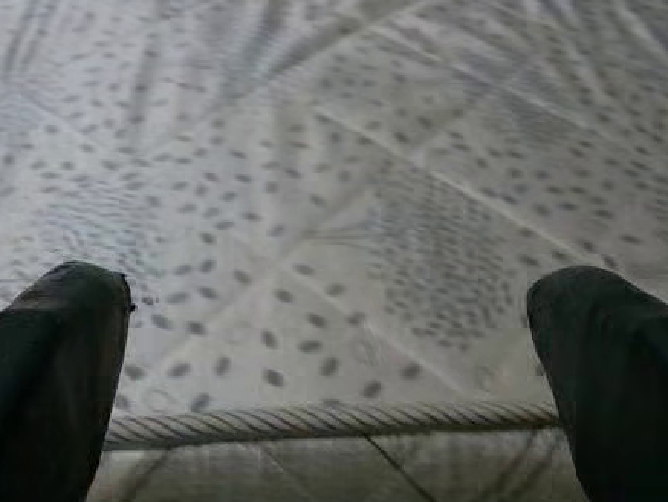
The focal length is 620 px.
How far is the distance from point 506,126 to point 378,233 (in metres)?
0.120

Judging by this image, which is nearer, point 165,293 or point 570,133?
point 165,293

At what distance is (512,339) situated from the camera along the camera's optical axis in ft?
0.861

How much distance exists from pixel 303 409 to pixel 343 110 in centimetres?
18.6

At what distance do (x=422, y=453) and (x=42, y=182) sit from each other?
210mm

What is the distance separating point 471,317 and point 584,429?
6.97 inches

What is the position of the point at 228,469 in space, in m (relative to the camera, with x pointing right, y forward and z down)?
(-0.037, 0.219, 0.077)

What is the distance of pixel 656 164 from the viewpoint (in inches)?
13.88

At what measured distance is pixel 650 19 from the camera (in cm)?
47.2

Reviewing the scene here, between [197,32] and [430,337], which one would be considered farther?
[197,32]

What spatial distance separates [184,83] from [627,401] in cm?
32.3

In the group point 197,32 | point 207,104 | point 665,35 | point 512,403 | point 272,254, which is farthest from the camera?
point 665,35

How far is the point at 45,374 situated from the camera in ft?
0.213

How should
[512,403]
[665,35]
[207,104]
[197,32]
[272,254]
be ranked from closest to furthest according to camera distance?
[512,403]
[272,254]
[207,104]
[197,32]
[665,35]

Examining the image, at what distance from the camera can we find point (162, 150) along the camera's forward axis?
0.313 m

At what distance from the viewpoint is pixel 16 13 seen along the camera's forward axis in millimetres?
387

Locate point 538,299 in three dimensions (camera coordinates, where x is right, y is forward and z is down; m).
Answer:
(0.034, 0.107, 0.008)

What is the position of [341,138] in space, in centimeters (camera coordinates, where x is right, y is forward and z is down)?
(0.4, 33.6, -6.0)

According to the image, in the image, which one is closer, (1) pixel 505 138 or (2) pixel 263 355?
(2) pixel 263 355

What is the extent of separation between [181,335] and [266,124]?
141 millimetres

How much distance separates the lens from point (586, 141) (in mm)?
359

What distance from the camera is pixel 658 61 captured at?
1.413ft

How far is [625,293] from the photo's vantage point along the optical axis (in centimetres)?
8.8
